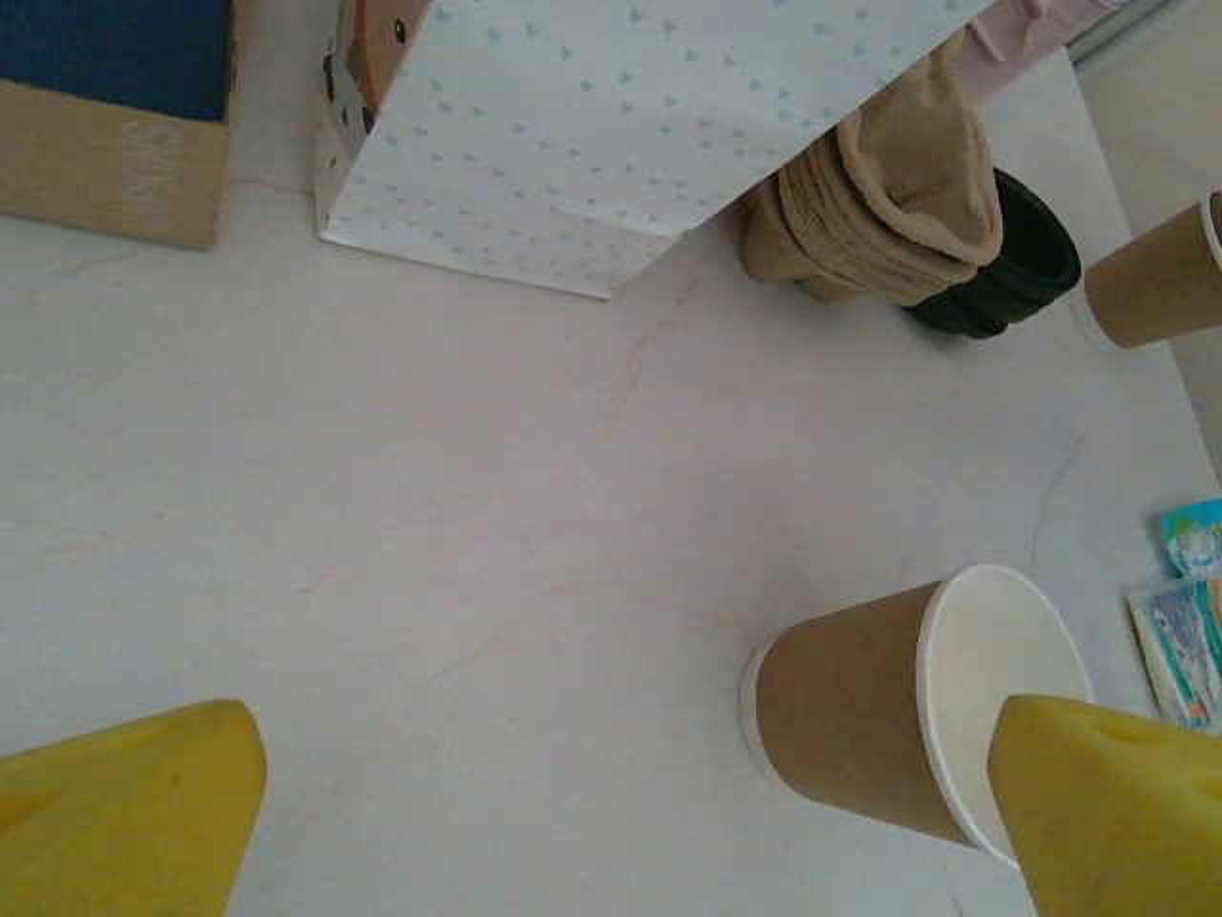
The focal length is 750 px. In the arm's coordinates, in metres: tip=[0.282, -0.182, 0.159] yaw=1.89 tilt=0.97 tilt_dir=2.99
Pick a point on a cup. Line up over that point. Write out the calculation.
Cup: pixel (860, 707)
Going straight down, the gripper lands at: (339, 745)
Offset right in the image ≈ 0.136 m
Offset up in the image ≈ 0.010 m
Image right, in the arm's axes = (cos(yaw), sin(yaw)) = (cos(1.89), sin(1.89)) = (-0.314, 0.949)
Image up, in the arm's axes = (-sin(yaw), cos(yaw)) = (-0.949, -0.314)
Move = offset right * image right + offset up * image up = 0.136 * (-0.314, 0.949) + 0.010 * (-0.949, -0.314) = (-0.052, 0.126) m
New position = tip + move = (0.282, -0.182) + (-0.052, 0.126) = (0.230, -0.056) m
Length of the move = sqrt((-0.052)^2 + 0.126^2) = 0.136 m
Lined up already (within 0.02 m)? 0.136 >= 0.02, so no
